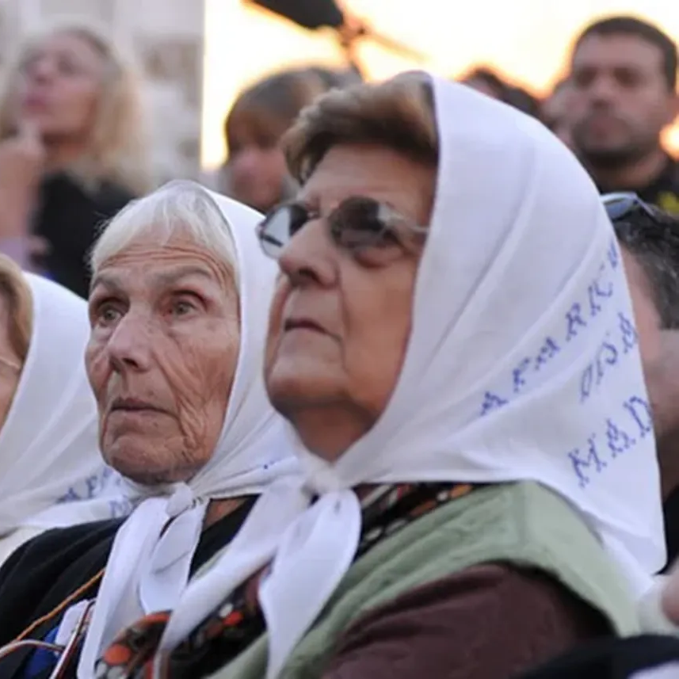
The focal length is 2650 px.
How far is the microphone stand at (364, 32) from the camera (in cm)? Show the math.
Opposite edges: (343, 12), (424, 60)
Actual span ≈ 24.9 cm
Span in the image = √((424 - 343)² + (60 - 12)²) = 94 px
Depth = focal length · actual span / span in the image = 2650 · 24.9 / 94 = 702.0 cm
